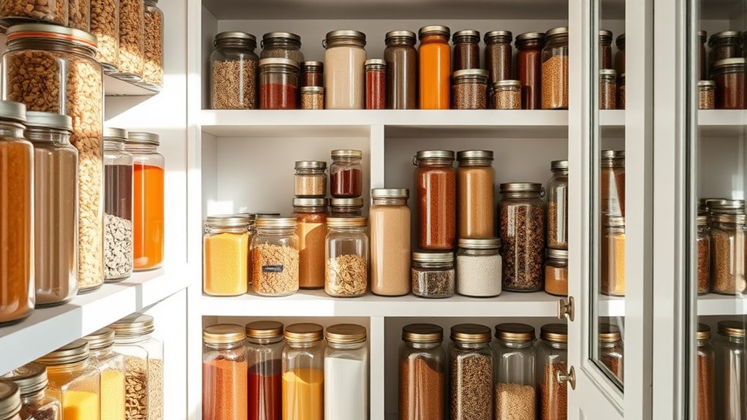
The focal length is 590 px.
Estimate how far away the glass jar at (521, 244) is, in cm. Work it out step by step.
Endpoints: (521, 182), (521, 292)
Real size ~ 25.6 cm
Size in pixels = 292 - 182 = 110 px
Depth = focal length * real size / size in pixels = 590 * 25.6 / 110 = 137.3 cm
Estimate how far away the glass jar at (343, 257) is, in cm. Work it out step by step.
Endpoints: (346, 217), (346, 297)
Real size ~ 18.1 cm
Size in pixels = 297 - 217 = 80 px
Depth = focal length * real size / size in pixels = 590 * 18.1 / 80 = 133.5 cm
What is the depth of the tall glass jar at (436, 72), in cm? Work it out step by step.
Endpoints: (434, 25), (434, 110)
Real size ~ 19.4 cm
Size in pixels = 110 - 25 = 85 px
Depth = focal length * real size / size in pixels = 590 * 19.4 / 85 = 134.7 cm
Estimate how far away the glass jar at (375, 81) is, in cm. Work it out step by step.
Endpoints: (375, 58), (376, 109)
Real size ~ 11.6 cm
Size in pixels = sqrt((376 - 375)**2 + (109 - 58)**2) = 51 px
Depth = focal length * real size / size in pixels = 590 * 11.6 / 51 = 134.2 cm
